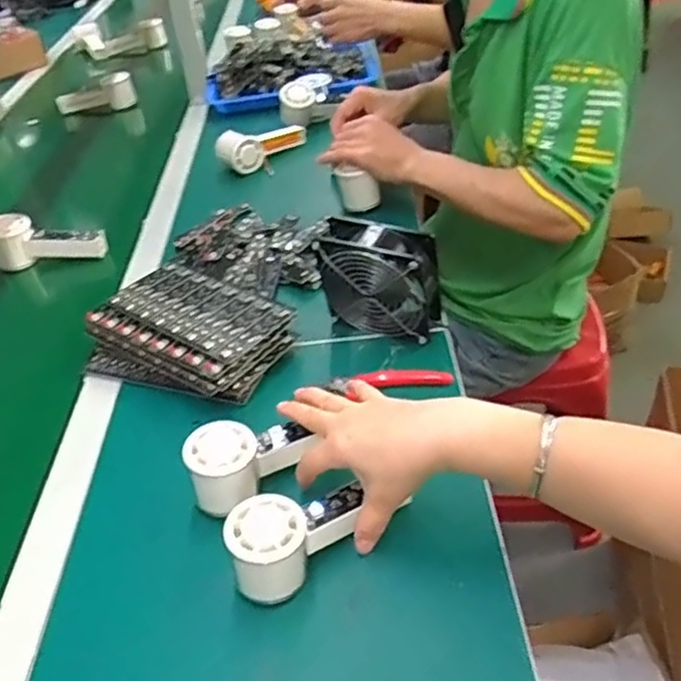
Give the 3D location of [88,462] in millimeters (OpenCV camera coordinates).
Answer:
(-241, 117, 634)

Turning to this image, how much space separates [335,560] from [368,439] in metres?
0.105

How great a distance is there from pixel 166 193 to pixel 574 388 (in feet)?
2.341

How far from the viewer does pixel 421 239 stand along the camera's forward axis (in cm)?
63.0

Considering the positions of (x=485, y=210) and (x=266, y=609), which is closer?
(x=266, y=609)

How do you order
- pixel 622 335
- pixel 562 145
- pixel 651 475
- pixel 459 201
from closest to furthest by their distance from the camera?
pixel 651 475 < pixel 562 145 < pixel 459 201 < pixel 622 335

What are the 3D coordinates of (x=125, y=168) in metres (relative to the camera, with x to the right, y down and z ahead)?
(-0.462, -0.369, 1.423)

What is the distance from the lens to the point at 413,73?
6.096 ft

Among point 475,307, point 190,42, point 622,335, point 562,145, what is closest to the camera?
point 562,145

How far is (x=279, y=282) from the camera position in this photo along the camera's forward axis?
0.787 m

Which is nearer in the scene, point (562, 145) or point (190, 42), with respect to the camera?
point (562, 145)

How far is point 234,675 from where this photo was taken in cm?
44.9

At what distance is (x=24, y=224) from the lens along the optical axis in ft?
2.893

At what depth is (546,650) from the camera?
0.943 metres

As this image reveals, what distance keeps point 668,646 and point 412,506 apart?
54.6 centimetres

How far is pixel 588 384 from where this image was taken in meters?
1.058

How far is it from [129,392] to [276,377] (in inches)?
5.96

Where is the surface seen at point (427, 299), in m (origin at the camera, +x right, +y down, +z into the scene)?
(0.086, -0.040, 0.660)

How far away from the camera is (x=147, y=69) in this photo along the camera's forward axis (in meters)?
1.613

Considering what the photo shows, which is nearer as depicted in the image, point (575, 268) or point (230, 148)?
point (575, 268)

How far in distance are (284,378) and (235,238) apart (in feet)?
0.799

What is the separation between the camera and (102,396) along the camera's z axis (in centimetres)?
68.8

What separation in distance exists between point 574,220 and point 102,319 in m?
0.536
